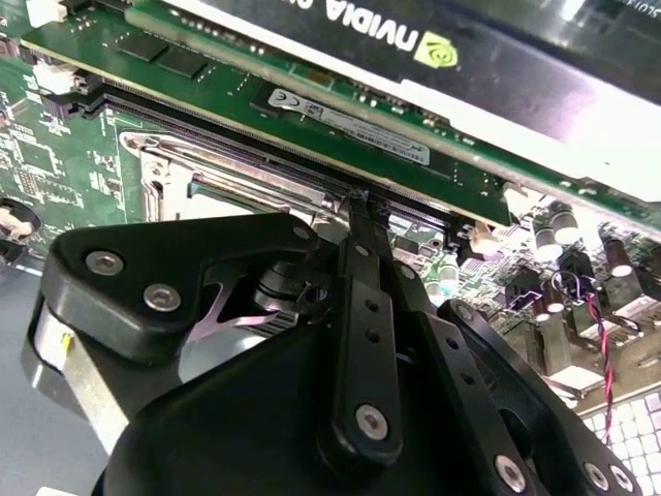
Determine whether the point at 447,385 or the graphics card at 485,53 is closer to the camera.

the graphics card at 485,53

From where the camera is, is the point at 224,301 the more distant one compared to the point at 568,275?

no

What is the direct line distance between the graphics card at 485,53 and the point at 381,131 (cm)?

around 7.3 cm

Straight-line distance, the point at 224,301 to the point at 483,265 (cm)?

around 11.3 cm

Compared with the point at 381,131, is the point at 483,265 closer to the camera?

no

I'm checking: the point at 294,265 further than 20 cm from the camera?

no

